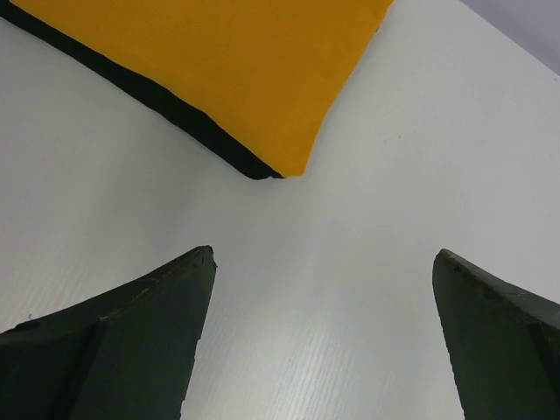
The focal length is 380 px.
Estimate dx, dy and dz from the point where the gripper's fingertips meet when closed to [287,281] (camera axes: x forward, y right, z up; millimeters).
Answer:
(179, -9, -42)

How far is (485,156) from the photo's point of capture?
0.407m

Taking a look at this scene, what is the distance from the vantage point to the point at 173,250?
308mm

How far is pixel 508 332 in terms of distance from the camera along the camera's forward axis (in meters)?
0.082

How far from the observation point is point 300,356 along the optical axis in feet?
1.054

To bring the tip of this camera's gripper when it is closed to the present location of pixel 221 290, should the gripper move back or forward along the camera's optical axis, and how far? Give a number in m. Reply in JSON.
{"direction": "forward", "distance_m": 0.165}

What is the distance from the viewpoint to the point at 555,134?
444 millimetres

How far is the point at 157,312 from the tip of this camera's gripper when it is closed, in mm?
66

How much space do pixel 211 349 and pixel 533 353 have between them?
26.8cm

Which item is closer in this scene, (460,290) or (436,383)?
(460,290)

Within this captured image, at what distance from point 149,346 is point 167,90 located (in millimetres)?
239

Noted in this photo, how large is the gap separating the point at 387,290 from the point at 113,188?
0.826 ft

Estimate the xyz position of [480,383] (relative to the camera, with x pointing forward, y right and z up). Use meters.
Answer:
(0.098, 0.055, -0.048)

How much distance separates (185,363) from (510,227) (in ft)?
1.326

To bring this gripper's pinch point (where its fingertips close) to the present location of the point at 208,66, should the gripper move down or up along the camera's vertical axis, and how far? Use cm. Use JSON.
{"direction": "up", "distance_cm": 12.3}

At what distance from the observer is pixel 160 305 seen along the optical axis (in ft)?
0.349

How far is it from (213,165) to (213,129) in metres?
0.032

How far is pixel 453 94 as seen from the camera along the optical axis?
0.406 metres

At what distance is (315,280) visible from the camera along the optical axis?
334 millimetres

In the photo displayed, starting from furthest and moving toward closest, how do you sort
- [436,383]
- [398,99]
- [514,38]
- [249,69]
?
[514,38]
[398,99]
[436,383]
[249,69]

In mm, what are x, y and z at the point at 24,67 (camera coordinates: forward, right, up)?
(299, -188, 106)

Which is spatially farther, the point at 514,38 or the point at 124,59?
the point at 514,38

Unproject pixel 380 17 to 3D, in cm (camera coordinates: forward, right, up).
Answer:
(34.1, 9.3, 17.9)

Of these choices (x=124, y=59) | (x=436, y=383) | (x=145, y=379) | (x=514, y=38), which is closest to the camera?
(x=145, y=379)

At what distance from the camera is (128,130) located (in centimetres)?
31.2

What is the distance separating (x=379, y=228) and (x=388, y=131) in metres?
0.101
